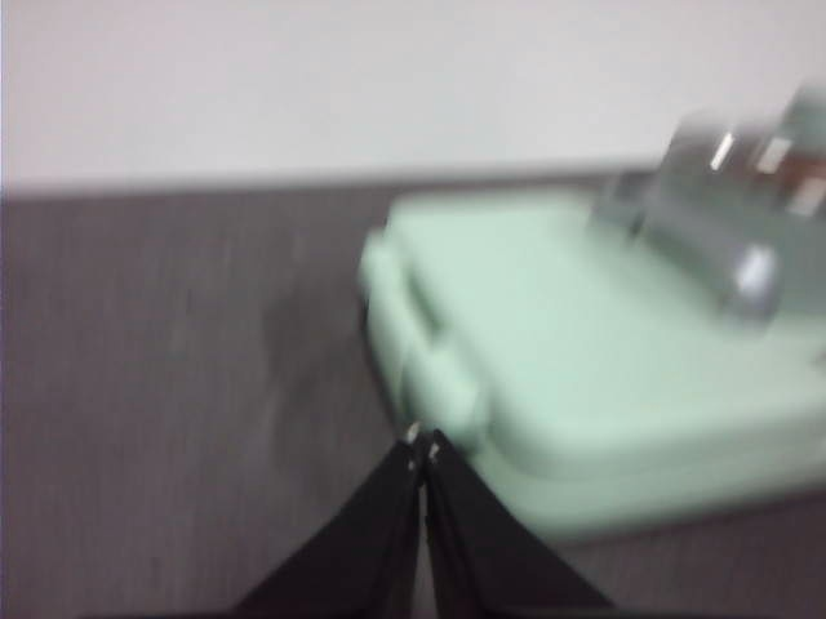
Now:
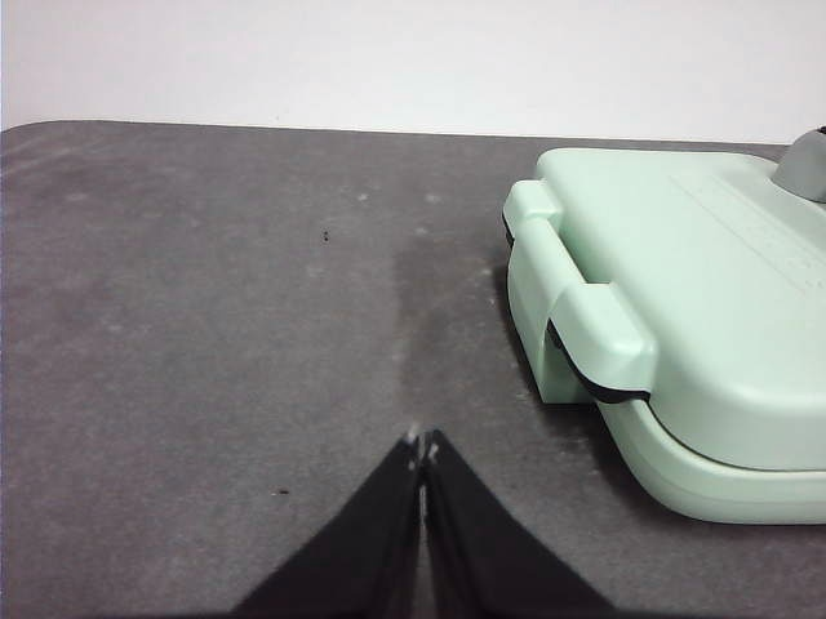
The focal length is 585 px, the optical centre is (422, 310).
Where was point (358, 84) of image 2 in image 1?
[213, 138]
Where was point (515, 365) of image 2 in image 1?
[383, 414]
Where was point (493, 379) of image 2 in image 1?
[361, 429]
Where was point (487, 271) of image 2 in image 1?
[350, 322]
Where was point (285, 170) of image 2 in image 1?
[142, 230]
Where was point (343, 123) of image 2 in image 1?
[201, 175]
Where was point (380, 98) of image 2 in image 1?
[237, 151]
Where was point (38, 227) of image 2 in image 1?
out of view
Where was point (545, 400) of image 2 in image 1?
hidden
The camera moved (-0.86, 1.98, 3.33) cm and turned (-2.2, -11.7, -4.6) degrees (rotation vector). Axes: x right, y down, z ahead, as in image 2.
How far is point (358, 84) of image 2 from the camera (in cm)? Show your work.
Match in image 1: (213, 138)
Lens distortion: small
With the camera's turn undone = (213, 138) rotated by (2.2, 11.7, 4.6) degrees = (353, 111)
Parallax in y = 111 - 84 = 27 px
Pixels from centre = 111 - 310 = -199 px
Depth = (focal length · move down - pixels from centre · move ahead) / parallax = (585 · 1.98 - (-199) · 3.33) / 27 = (1158.3 - (-662.67)) / 27 = 1820.97 / 27 = 67.4 cm
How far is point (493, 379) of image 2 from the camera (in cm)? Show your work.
Match in image 1: (361, 429)
Lens distortion: small
With the camera's turn undone = (361, 429) rotated by (2.2, 11.7, 4.6) degrees = (472, 405)
Parallax in y = 405 - 379 = 26 px
Pixels from centre = 405 - 310 = 95 px
Depth = (focal length · move down - pixels from centre · move ahead) / parallax = (585 · 1.98 - 95 · 3.33) / 26 = (1158.3 - 316.35) / 26 = 841.95 / 26 = 32.4 cm
